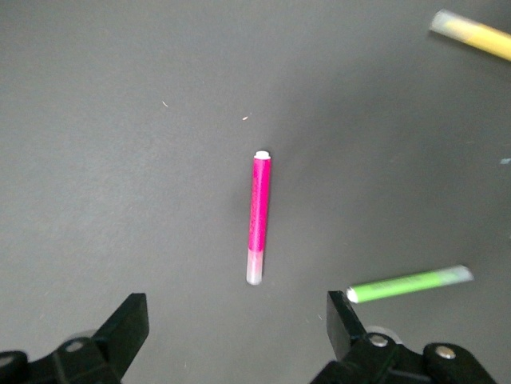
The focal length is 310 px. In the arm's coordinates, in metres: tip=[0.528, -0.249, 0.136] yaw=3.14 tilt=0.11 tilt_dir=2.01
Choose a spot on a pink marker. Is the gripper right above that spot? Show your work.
Pink marker: pixel (259, 217)
Going straight down, the gripper lands at: (240, 228)
Error right in the picture ≈ 0.019 m
Error up in the picture ≈ 0.013 m
Picture right, in the arm's axes = (cos(yaw), sin(yaw)) = (cos(3.14), sin(3.14)) = (-1.000, 0.002)
Picture up, in the arm's axes = (-sin(yaw), cos(yaw)) = (-0.002, -1.000)
Move = error right · picture right + error up · picture up = 0.019 · (-1.000, 0.002) + 0.013 · (-0.002, -1.000) = (-0.019, -0.013) m
Target = tip + move = (0.528, -0.249) + (-0.019, -0.013) = (0.509, -0.262) m
Distance to move = √((-0.019)² + (-0.013)²) = 0.023 m
Lined up (within 0.02 m)? 0.023 ≥ 0.02, so no
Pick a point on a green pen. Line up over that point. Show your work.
Green pen: pixel (408, 282)
Going straight down, the gripper lands at: (240, 228)
Error right in the picture ≈ 0.178 m
Error up in the picture ≈ -0.066 m
Picture right, in the arm's axes = (cos(yaw), sin(yaw)) = (cos(3.14), sin(3.14)) = (-1.000, 0.002)
Picture up, in the arm's axes = (-sin(yaw), cos(yaw)) = (-0.002, -1.000)
Move = error right · picture right + error up · picture up = 0.178 · (-1.000, 0.002) + (-0.066) · (-0.002, -1.000) = (-0.178, 0.066) m
Target = tip + move = (0.528, -0.249) + (-0.178, 0.066) = (0.350, -0.183) m
Distance to move = √((-0.178)² + 0.066²) = 0.190 m
Lined up before the move (within 0.02 m)? 0.190 ≥ 0.02, so no
